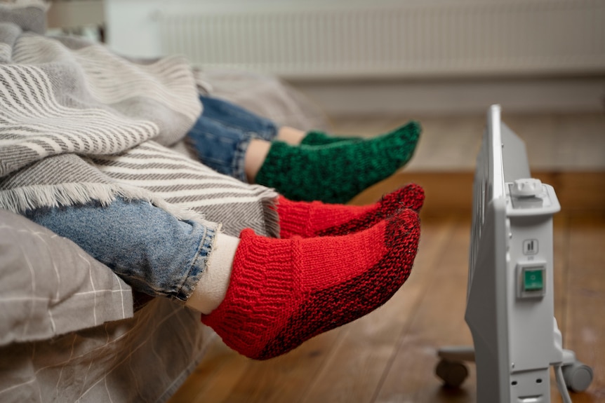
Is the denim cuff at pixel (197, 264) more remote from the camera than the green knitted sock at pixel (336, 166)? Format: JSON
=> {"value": false}
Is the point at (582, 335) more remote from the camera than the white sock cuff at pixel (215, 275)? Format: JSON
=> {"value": true}
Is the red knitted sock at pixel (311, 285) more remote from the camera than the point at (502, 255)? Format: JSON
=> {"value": true}
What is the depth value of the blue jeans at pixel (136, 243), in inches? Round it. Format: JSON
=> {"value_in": 44}
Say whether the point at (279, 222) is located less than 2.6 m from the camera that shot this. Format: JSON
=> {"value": true}
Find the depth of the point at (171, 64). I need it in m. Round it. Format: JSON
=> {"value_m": 1.57}
